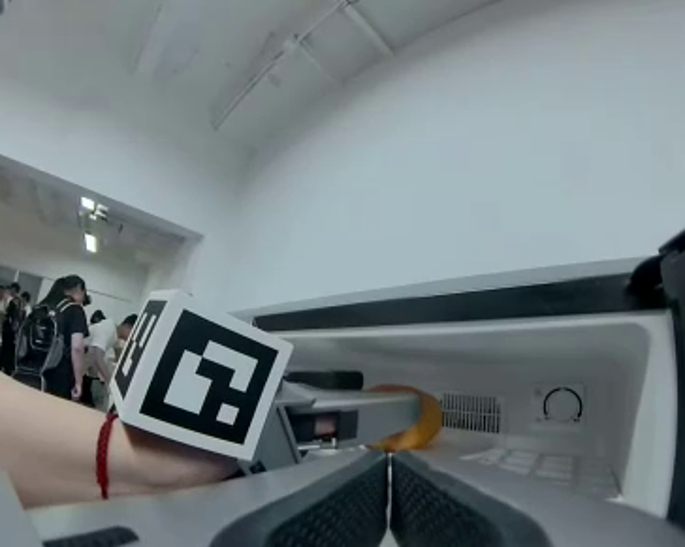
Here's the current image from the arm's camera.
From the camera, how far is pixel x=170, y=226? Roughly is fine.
234 cm

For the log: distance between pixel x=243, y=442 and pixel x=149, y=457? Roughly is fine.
5 cm

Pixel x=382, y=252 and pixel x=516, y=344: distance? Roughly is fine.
101 cm

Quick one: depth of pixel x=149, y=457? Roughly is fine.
11 cm

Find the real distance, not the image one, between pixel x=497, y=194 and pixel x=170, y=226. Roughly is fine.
249 cm

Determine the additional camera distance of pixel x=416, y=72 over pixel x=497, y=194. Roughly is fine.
58 cm

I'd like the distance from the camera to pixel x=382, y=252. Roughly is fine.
116 cm

